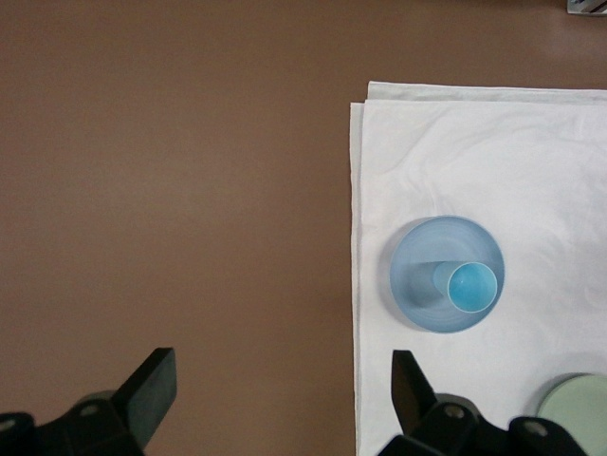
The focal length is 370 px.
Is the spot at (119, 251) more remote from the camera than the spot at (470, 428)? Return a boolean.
True
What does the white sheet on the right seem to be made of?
It seems to be made of fabric.
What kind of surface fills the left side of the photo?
It is a plain, flat brown surface, like a tabletop.
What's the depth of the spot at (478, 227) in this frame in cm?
62.2 centimetres.
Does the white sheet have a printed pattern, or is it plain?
It is plain, with some faint creases and wrinkles.
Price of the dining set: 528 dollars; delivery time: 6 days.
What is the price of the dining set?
528 dollars
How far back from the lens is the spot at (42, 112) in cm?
About 60.1 centimetres.
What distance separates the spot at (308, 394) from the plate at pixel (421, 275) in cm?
About 28.3 centimetres apart.
